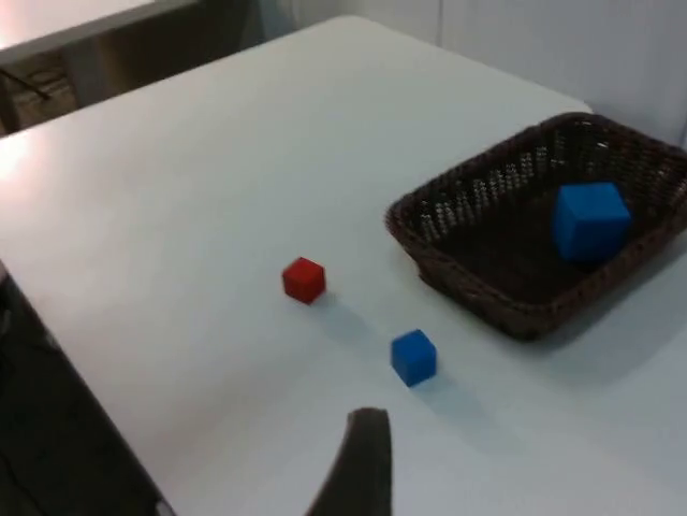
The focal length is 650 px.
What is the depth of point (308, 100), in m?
0.901
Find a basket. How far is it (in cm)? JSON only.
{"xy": [483, 296], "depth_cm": 51.3}
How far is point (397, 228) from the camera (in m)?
0.572
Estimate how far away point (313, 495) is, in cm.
46.0
